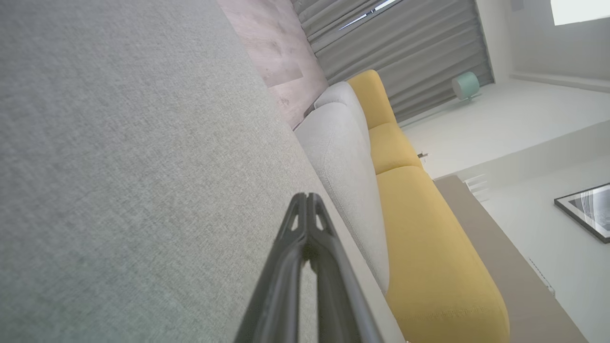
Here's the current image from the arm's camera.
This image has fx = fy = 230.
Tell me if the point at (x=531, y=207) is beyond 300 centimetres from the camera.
Nope
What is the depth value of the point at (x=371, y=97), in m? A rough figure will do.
It's about 2.62 metres away.
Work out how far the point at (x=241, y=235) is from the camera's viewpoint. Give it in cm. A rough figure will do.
18 centimetres.
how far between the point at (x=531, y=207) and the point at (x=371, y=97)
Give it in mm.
About 1759 millimetres apart.
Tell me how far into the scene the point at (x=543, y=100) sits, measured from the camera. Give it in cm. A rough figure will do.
Roughly 208 centimetres.
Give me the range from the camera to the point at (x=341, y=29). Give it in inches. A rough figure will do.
About 122 inches from the camera.
